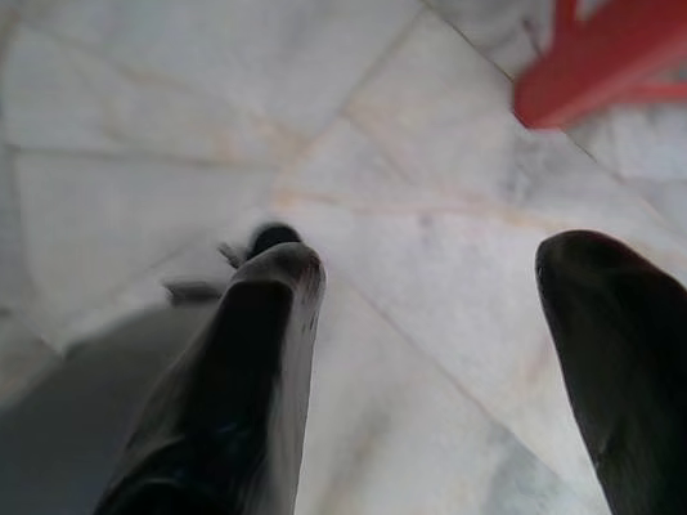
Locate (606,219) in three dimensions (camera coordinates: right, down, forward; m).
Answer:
(0.324, -0.047, 0.632)

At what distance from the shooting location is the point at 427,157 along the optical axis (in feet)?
2.079

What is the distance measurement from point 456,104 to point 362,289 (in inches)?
9.99

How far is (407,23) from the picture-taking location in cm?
62.1

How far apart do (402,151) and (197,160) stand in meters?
0.254

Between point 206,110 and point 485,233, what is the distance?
378mm

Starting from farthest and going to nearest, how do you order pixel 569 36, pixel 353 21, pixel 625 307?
pixel 353 21, pixel 569 36, pixel 625 307

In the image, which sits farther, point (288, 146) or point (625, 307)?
point (288, 146)

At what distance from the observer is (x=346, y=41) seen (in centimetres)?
62.6

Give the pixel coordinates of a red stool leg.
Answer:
[632,28]

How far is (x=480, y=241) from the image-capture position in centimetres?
64.0

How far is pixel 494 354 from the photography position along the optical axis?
2.129 ft

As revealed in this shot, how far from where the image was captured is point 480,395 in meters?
0.653

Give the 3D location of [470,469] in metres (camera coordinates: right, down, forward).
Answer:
(0.160, 0.267, 0.661)

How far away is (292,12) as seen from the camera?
625 mm

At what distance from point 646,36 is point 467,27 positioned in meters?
0.271

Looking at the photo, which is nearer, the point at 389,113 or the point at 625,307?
the point at 625,307

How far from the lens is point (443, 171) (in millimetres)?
634
